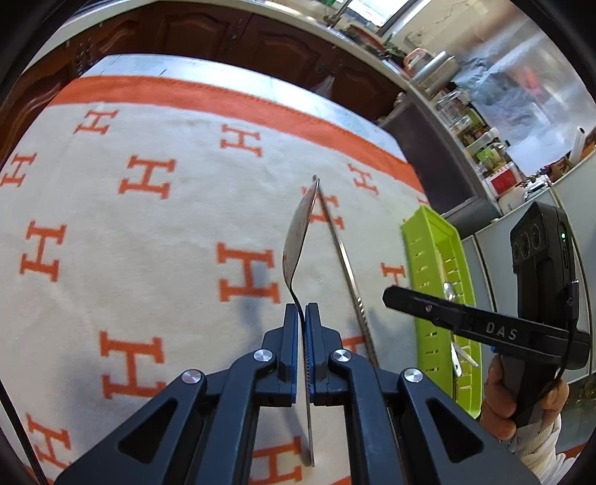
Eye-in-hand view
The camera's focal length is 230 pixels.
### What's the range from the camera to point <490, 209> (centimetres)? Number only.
52.9

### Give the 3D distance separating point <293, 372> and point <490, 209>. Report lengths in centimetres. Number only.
79.0

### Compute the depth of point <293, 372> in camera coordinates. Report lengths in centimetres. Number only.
7.5

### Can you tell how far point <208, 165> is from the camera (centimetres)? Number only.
18.9

